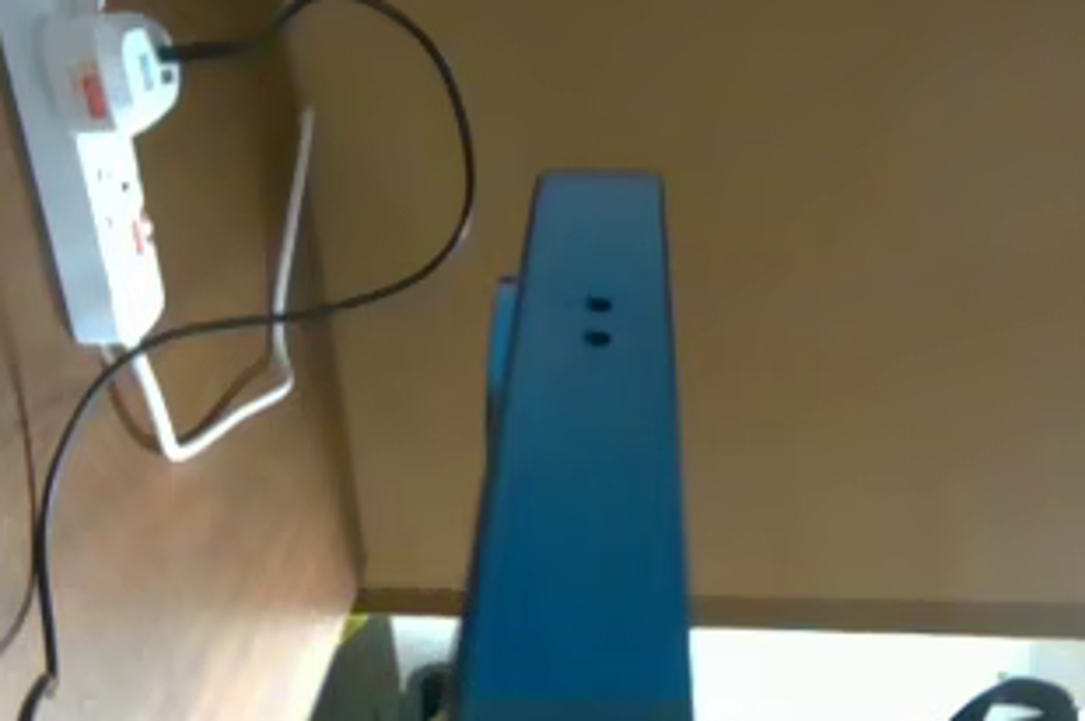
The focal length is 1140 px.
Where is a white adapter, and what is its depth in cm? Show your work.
Location: (89, 78)
Endpoints: (17, 119), (177, 81)
Size in pixels = sqrt((177 - 17)^2 + (119 - 81)^2) = 164 px
Real size: about 7.0 cm
Depth = focal length * real size / size in pixels = 1140 * 7.0 / 164 = 48.7 cm
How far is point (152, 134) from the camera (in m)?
0.63
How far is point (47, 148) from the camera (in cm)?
50.3
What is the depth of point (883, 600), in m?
1.03
